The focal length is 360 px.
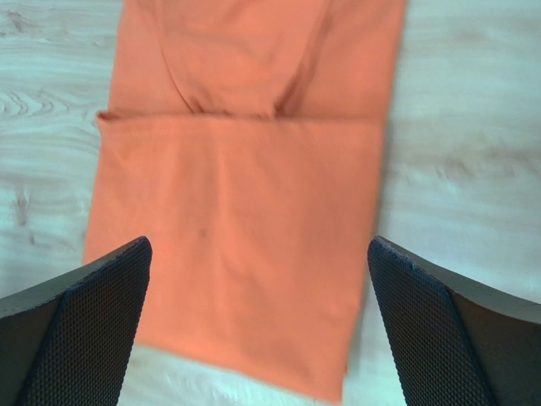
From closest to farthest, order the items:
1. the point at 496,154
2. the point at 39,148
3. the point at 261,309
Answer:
the point at 496,154 → the point at 261,309 → the point at 39,148

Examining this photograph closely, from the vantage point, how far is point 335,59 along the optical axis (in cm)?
26.8

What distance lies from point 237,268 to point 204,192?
0.217 feet

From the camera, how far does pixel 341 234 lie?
10.38 inches

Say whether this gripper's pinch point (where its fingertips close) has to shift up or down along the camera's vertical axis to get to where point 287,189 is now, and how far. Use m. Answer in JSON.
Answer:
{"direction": "up", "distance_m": 0.027}

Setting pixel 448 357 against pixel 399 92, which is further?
pixel 399 92

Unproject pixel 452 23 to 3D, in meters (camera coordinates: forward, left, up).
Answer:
(0.249, -0.125, 0.123)

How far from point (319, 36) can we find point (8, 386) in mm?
273

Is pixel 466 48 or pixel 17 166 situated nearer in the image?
pixel 466 48

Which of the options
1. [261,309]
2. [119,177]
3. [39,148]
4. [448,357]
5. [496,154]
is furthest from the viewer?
[39,148]

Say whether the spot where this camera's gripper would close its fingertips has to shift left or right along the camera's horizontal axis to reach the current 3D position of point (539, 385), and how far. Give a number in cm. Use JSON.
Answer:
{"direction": "right", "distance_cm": 4.8}

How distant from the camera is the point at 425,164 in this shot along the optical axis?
0.825 feet

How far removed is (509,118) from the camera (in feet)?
0.785

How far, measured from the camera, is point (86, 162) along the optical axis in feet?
1.049

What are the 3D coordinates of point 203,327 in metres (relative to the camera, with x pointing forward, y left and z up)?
(0.289, 0.053, -0.100)

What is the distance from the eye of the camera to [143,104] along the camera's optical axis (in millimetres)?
307

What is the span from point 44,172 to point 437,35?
346mm

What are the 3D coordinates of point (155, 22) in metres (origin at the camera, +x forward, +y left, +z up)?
(0.306, 0.098, 0.154)

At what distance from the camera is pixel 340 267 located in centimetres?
26.3

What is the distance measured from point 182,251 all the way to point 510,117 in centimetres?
25.4

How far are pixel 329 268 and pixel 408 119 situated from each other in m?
0.119

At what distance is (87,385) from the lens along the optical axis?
96 millimetres

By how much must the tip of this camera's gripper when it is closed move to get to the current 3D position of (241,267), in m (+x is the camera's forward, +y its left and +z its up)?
(0.133, 0.019, -0.033)

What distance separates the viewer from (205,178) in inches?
11.46

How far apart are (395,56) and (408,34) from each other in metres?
0.018

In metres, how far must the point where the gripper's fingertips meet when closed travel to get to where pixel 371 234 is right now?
0.133

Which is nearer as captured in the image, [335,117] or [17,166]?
[335,117]
